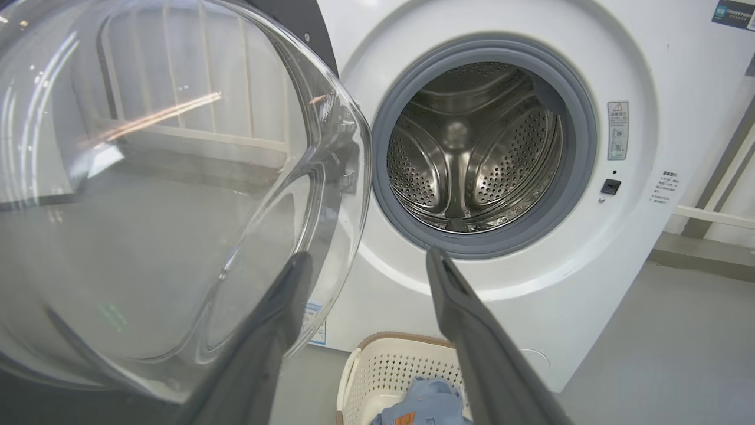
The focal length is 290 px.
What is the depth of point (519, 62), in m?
0.363
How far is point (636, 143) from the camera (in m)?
0.380
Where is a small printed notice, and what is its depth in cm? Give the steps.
Location: (667, 185)
Edge pixels: (658, 203), (673, 172)
Size in pixels = √((673 - 658)² + (203 - 172)²) = 34 px
Actual size ≈ 4.5 cm
Depth = focal length · actual size / size in pixels = 290 · 4.5 / 34 = 38.4 cm
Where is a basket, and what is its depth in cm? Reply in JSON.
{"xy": [394, 356], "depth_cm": 54.1}
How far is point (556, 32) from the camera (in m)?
0.345
